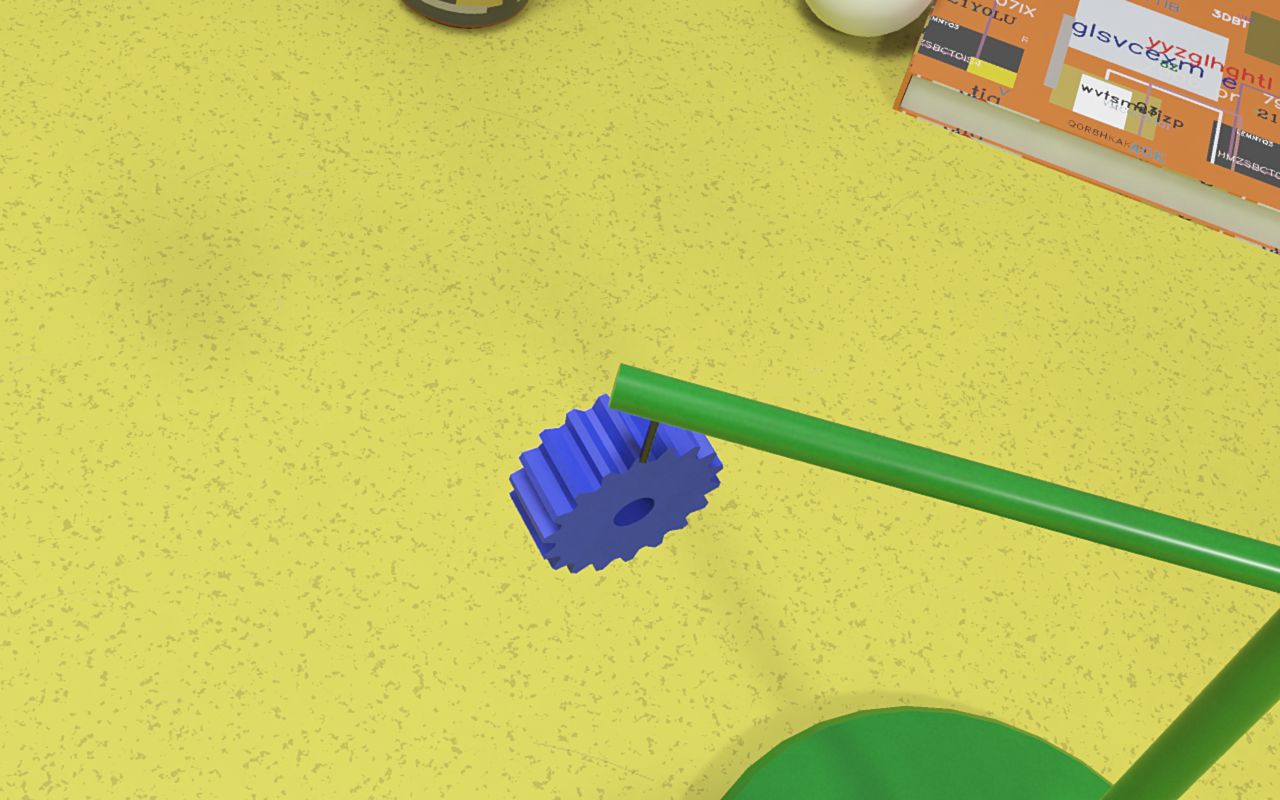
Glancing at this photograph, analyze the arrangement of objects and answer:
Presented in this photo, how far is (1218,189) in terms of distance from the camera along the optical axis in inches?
24.45

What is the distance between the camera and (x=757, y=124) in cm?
62.4

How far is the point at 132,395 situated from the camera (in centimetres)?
50.0

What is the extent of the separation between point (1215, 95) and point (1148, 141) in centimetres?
4.7

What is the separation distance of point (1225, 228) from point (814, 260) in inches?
6.59

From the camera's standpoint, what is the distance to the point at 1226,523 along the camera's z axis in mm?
548

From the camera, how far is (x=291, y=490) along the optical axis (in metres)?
0.491

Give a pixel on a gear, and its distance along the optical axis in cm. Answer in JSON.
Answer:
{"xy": [608, 486], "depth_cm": 28.7}

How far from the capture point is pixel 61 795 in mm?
424

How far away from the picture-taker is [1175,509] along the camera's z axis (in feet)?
1.798

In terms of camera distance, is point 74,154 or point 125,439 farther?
point 74,154

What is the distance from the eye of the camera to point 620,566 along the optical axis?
495 mm

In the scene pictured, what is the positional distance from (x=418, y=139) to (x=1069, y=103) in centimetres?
24.3

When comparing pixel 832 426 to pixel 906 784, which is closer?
pixel 832 426

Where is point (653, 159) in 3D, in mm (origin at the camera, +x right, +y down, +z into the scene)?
(5, -86, 602)

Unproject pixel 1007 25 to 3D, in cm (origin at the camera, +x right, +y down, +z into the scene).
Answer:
(14.3, -14.5, 65.6)

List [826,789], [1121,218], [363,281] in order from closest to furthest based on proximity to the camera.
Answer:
1. [826,789]
2. [363,281]
3. [1121,218]

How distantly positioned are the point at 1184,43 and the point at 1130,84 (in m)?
0.041
